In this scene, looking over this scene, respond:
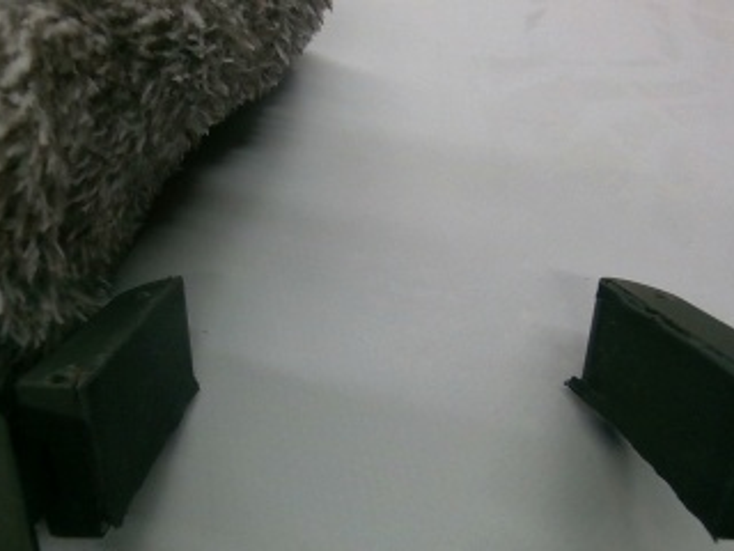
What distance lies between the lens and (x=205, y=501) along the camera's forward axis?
93mm

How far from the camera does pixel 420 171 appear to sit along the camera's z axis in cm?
13.1

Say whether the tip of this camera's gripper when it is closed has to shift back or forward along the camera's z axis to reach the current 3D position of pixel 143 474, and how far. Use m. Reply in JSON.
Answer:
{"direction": "back", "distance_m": 0.041}

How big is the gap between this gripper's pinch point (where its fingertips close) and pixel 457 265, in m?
0.020

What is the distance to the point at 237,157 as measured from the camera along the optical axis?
0.431 ft

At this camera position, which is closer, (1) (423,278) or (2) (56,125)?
(2) (56,125)

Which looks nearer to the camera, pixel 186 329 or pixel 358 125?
pixel 186 329

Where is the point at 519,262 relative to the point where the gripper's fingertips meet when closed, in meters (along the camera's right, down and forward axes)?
(0.032, -0.009, 0.007)

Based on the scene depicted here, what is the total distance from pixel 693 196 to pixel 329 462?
11.3 cm

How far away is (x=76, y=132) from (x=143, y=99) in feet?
0.048

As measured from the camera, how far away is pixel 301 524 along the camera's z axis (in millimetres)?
92

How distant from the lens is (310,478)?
9.6 cm

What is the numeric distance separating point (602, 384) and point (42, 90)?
0.325 feet

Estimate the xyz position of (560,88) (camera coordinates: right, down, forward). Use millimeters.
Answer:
(57, -55, 148)

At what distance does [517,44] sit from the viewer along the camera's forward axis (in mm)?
156

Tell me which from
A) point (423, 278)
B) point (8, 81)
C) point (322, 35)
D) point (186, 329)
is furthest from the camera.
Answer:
point (322, 35)

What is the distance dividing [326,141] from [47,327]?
8.8 cm

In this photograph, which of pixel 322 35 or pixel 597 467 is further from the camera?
pixel 322 35

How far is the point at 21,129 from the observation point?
0.064m

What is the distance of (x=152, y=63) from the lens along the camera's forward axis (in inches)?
3.19

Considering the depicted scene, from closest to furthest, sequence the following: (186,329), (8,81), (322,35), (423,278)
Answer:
(8,81), (186,329), (423,278), (322,35)

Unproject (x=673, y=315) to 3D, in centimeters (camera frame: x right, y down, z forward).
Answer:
(4.5, 0.6, 7.6)

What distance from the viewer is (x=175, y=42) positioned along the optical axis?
3.25 inches

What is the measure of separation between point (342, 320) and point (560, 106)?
0.296 ft

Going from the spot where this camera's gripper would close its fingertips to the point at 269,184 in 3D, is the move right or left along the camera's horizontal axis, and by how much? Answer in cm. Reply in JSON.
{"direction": "left", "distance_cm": 2.9}

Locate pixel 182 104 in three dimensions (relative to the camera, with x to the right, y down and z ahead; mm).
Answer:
(-35, -32, 92)

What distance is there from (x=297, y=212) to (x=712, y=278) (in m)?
0.100
